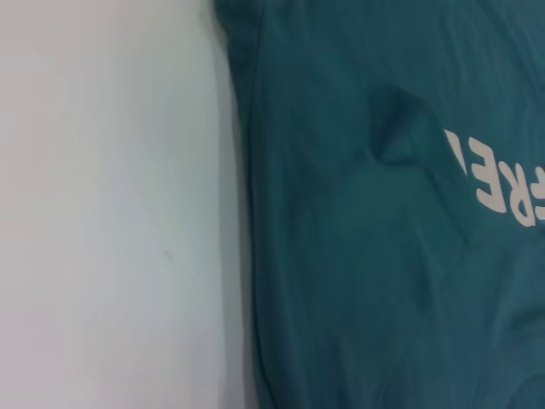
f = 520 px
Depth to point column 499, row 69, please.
Point column 499, row 69 sits about 43.4 cm away.

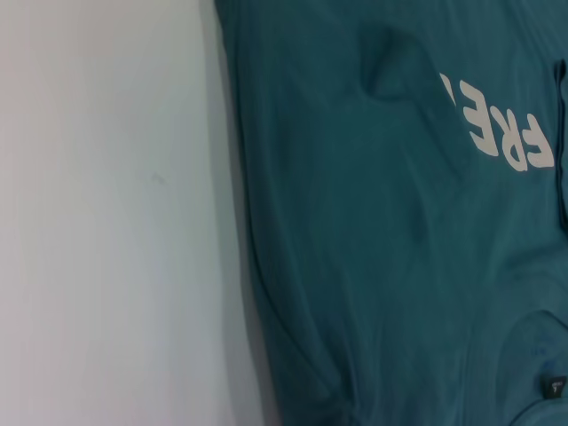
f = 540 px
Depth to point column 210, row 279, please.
Point column 210, row 279 sits about 20.9 cm away.

